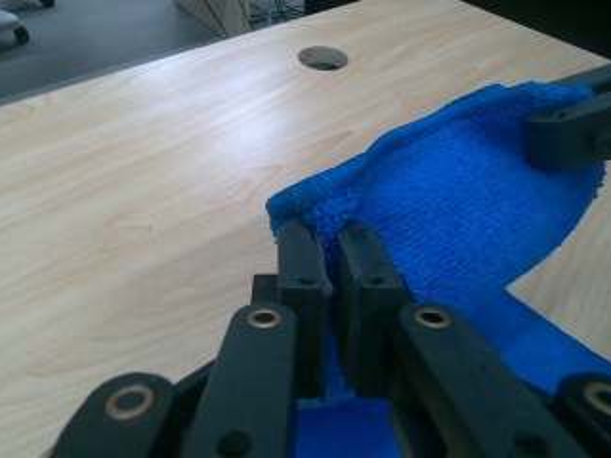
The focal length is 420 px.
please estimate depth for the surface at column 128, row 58 148.0 centimetres
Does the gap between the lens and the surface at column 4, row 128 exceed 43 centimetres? No
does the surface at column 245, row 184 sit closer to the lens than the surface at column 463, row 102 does No
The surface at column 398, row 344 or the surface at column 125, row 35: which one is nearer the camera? The surface at column 398, row 344
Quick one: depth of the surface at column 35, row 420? 17.0 centimetres
